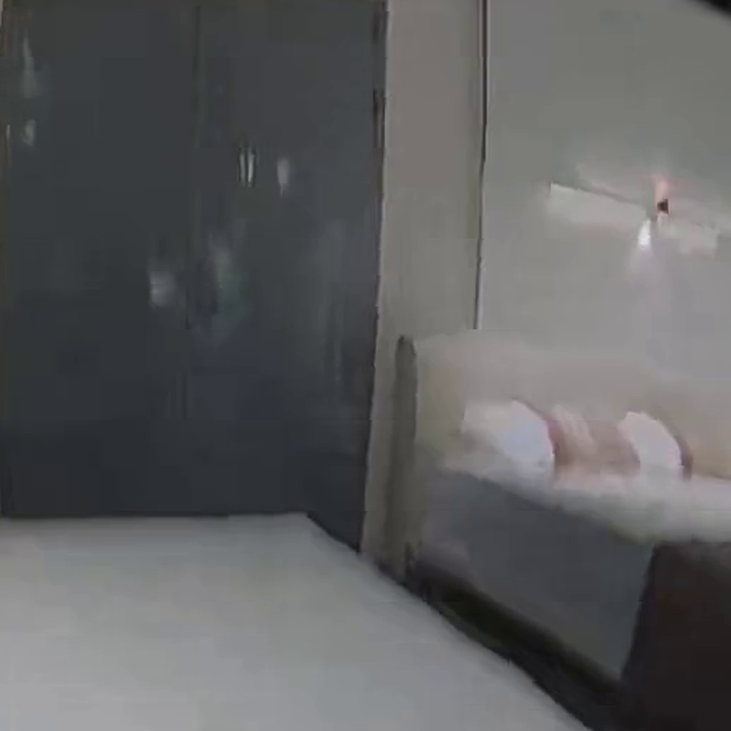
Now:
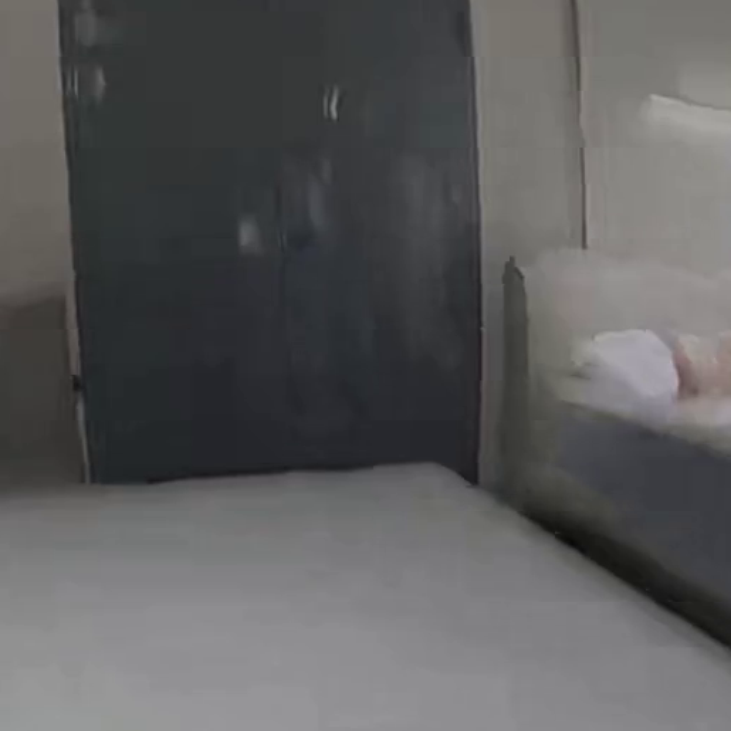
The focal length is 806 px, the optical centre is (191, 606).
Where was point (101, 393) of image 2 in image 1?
[7, 438]
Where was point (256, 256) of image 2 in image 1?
[166, 309]
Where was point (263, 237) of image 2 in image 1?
[174, 291]
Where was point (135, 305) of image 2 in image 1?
[46, 355]
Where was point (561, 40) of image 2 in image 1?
[471, 127]
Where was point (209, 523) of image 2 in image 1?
[95, 559]
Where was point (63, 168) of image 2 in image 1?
out of view
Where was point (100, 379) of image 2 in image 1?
[7, 424]
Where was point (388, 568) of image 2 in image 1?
[246, 604]
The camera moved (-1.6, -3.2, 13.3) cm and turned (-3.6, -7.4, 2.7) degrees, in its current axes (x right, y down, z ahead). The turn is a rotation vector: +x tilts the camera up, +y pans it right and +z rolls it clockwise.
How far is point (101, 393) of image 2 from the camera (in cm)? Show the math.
In image 1: (7, 438)
Lens distortion: small
Corrected for the turn = (7, 438) rotated by (3.6, 7.4, -2.7) degrees = (103, 395)
Shift in x = 103 - 101 = 2 px, too small to triangulate
Depth ≈ 271.8 cm
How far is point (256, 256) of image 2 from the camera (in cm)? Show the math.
In image 1: (166, 309)
Lens distortion: too large to triangulate
Depth ≈ 259.2 cm
